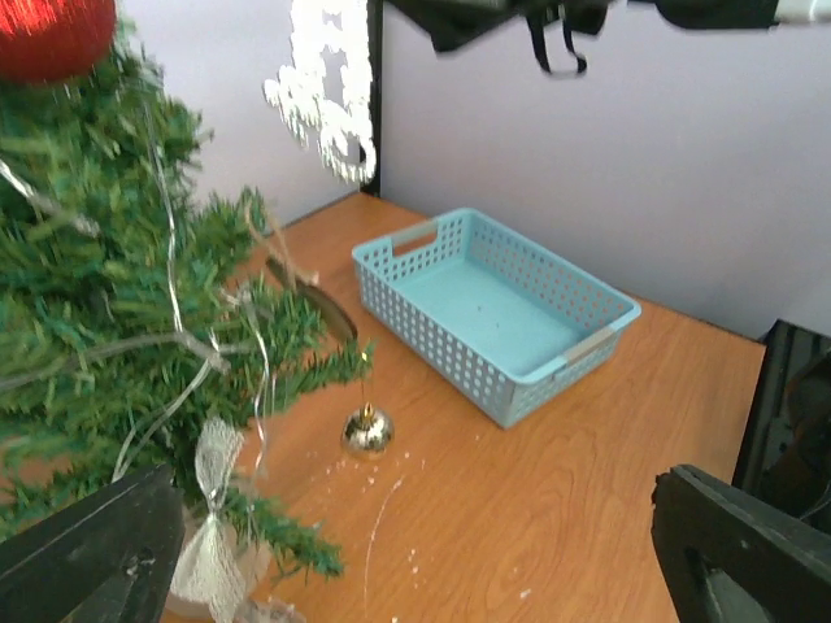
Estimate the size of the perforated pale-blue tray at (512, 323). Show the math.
Actual span ~ 29.5 cm
Opposite edges: (411, 227), (582, 376)
Span in the image = sqrt((582 - 411)**2 + (376 - 227)**2) = 227 px
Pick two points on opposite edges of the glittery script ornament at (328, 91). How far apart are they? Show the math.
Actual span ~ 4.4 cm
Opposite edges: (265, 95), (369, 90)
Span in the image = sqrt((369 - 265)**2 + (95 - 90)**2) = 104 px
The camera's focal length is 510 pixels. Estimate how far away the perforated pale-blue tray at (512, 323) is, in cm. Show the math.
Distance = focal length * actual span / span in the image = 510 * 29.5 / 227 = 66.3 cm
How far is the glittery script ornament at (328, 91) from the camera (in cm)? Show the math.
Distance = focal length * actual span / span in the image = 510 * 4.4 / 104 = 21.6 cm
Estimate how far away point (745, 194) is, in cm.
65.0
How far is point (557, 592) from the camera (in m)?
0.40
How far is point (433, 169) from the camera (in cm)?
92.9
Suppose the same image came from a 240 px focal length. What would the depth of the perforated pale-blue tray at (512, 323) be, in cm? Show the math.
Distance = focal length * actual span / span in the image = 240 * 29.5 / 227 = 31.2 cm
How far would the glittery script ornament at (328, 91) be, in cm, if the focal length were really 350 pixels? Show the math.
Distance = focal length * actual span / span in the image = 350 * 4.4 / 104 = 14.8 cm
